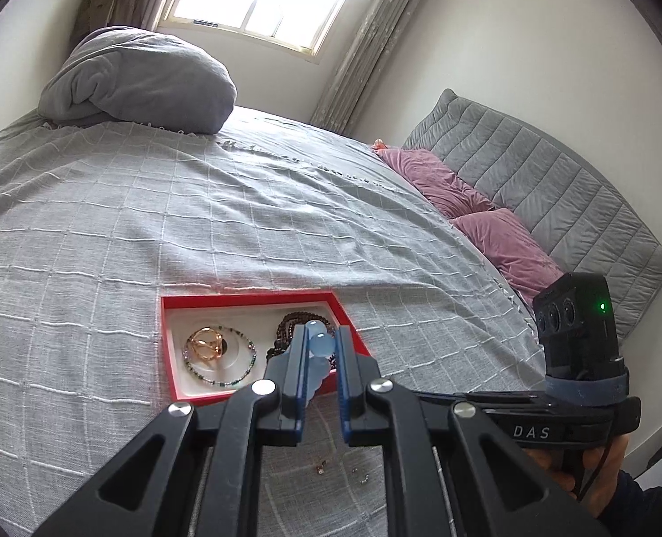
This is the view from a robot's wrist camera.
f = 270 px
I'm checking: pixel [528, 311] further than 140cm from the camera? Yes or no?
no

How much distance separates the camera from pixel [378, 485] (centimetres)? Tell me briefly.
It's 19.6cm away.

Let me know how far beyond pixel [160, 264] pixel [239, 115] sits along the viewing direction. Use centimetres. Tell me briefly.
Around 70.6cm deeper.

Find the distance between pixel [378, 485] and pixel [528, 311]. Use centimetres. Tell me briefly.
The distance is about 80.7cm.

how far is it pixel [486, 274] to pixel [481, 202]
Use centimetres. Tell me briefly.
Close to 63.4cm.

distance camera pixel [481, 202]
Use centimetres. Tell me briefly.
Somewhere near 118.9cm.

